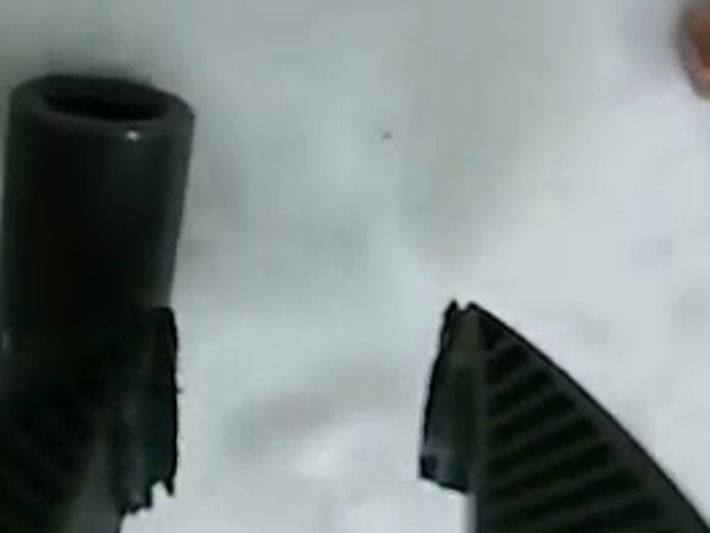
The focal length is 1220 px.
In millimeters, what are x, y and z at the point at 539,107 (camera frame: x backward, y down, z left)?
(-134, -17, -20)

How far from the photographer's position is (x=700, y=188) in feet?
0.463

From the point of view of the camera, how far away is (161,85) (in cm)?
13.1

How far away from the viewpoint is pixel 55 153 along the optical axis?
0.393ft

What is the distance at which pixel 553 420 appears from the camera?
0.116 meters

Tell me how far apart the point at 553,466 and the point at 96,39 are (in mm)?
63

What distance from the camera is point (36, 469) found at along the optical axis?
10.7cm

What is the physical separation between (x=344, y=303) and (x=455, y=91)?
1.08 inches

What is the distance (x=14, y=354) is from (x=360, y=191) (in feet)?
0.137

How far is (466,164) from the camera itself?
0.136 meters

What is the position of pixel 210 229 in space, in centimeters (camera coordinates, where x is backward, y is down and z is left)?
(-13.6, -0.4, 1.6)

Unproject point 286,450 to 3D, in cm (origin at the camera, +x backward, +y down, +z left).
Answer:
(-14.7, 2.2, 0.8)

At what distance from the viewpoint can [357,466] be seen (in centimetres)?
14.9

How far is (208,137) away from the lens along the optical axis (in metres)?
0.133

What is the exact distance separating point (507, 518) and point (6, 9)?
0.071 m

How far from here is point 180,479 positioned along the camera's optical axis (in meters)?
0.148

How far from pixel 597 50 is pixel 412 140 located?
0.022 meters

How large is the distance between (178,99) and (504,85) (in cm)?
3.5
